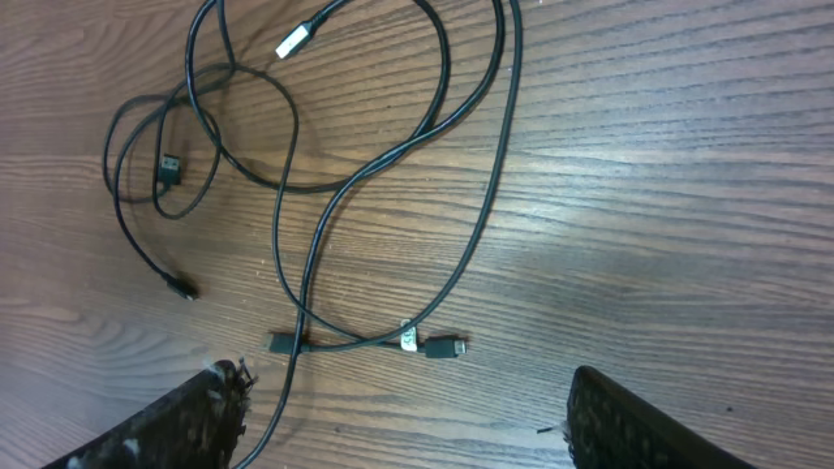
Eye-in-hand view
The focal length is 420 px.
How far forward is the small tag near [409, 336], measured from the fingertips along where the gripper points? Give it in centimeters. Use a full sentence.
For the fingertips to be even with the small tag near [409, 336], the arm must advance 15 cm.
is the plug near [441, 347] more right than the gripper fingers
Yes
Suppose you drive the end effector forward by 30 cm. Would you still come up short of the plug near [441, 347]?
No
